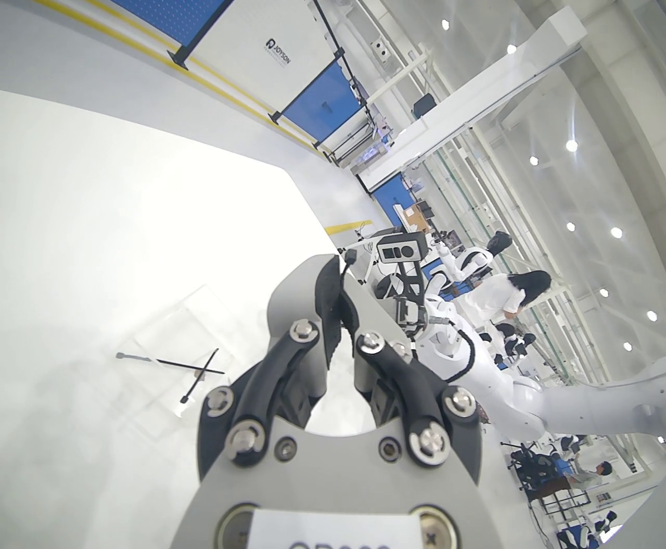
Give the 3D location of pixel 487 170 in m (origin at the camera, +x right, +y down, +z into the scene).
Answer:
(3.058, -2.146, 5.039)

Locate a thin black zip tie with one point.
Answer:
(347, 256)

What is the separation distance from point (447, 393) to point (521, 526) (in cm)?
496.4

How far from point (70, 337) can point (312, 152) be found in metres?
4.443

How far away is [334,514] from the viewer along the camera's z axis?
0.159 feet

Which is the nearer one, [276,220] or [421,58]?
[276,220]

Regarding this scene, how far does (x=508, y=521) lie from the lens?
2729 mm

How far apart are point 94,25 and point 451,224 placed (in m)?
5.936

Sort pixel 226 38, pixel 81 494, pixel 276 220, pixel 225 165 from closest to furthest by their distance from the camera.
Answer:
pixel 81 494 < pixel 225 165 < pixel 276 220 < pixel 226 38

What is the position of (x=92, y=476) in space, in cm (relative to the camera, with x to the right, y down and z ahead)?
(-16.8, 13.7, 15.1)

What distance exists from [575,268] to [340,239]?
5.015 m

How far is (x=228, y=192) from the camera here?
17.86 inches

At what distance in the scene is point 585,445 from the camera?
11.928ft

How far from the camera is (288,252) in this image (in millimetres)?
528

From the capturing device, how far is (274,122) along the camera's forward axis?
3.077 m

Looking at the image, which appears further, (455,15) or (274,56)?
(455,15)

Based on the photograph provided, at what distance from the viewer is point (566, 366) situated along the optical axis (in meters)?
4.901

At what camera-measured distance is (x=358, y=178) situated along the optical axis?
5897 millimetres
